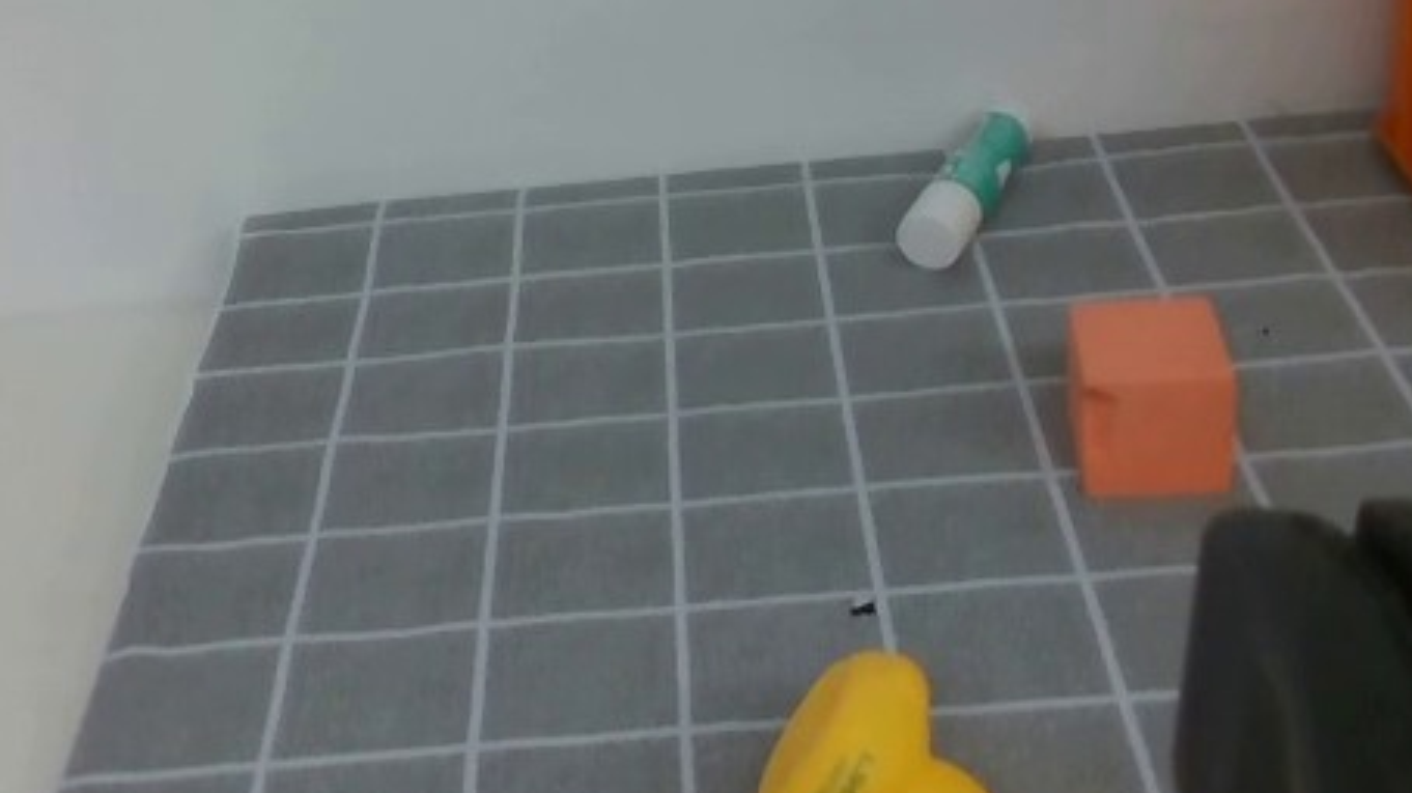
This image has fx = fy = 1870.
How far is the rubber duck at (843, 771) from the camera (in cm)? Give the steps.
Physical span ~ 4.0 cm
Opposite edges: (766, 771), (965, 771)
Span in pixels = 965 - 766 = 199 px
Depth = focal length * physical span / span in pixels = 1870 * 4.0 / 199 = 37.6 cm
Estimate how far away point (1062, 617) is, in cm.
45.1
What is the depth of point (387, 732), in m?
0.45
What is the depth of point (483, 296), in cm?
61.0
